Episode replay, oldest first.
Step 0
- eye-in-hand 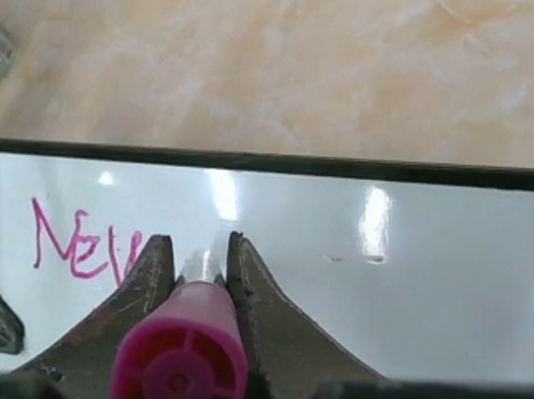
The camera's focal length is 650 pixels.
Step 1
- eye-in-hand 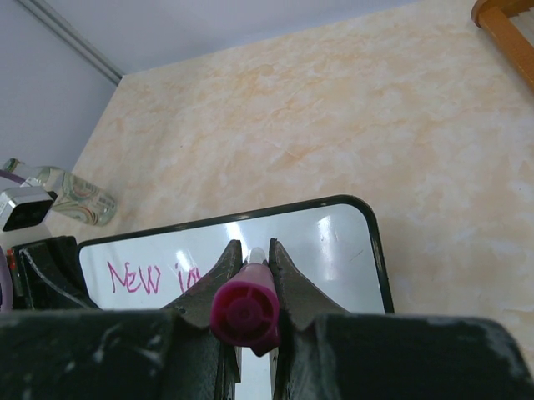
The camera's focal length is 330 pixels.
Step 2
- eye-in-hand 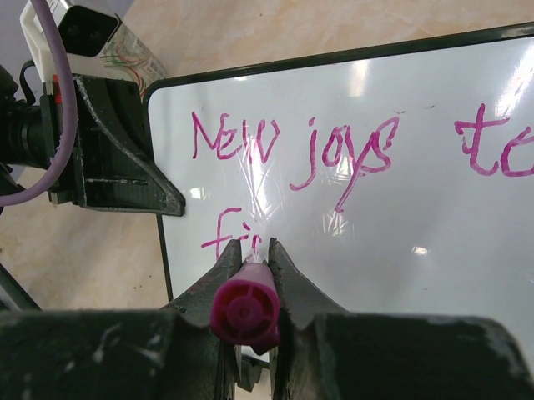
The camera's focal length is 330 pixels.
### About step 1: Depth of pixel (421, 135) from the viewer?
35.9 centimetres

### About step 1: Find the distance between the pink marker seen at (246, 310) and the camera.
6.9 centimetres

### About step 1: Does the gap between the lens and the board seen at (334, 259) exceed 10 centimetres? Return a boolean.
true

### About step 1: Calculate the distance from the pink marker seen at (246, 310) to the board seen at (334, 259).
15.6 centimetres

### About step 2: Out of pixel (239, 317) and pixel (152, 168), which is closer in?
pixel (239, 317)

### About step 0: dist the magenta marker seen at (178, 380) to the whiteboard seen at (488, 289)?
13.9 centimetres

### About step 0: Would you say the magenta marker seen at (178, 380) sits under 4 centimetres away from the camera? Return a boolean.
false

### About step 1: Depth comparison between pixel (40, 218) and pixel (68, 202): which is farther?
pixel (68, 202)

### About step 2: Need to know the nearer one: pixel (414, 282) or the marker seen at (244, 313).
the marker seen at (244, 313)

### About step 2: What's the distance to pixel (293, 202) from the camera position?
20.1 centimetres

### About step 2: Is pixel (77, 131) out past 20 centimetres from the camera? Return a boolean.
true

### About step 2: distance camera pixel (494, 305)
16.2 centimetres

